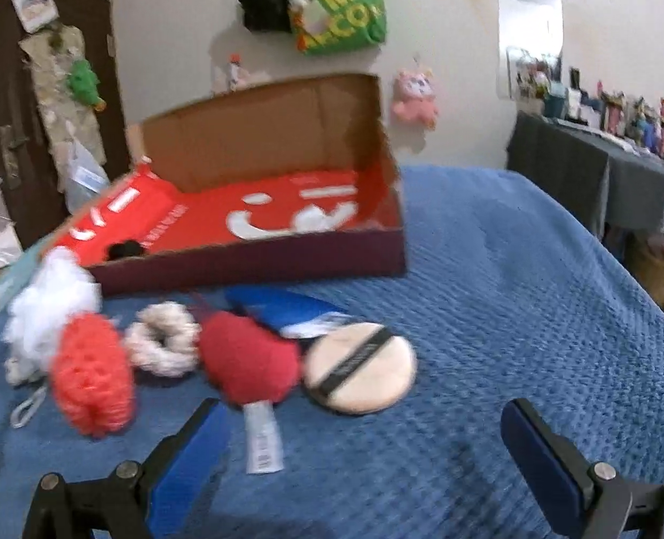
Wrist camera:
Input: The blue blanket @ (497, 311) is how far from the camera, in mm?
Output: 180 mm
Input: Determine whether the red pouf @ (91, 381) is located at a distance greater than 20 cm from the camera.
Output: no
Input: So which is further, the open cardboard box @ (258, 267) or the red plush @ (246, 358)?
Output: the open cardboard box
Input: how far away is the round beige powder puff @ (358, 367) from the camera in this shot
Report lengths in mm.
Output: 148 mm
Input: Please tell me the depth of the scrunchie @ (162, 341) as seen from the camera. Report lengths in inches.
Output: 6.7 in
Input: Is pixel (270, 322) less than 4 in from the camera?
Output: no
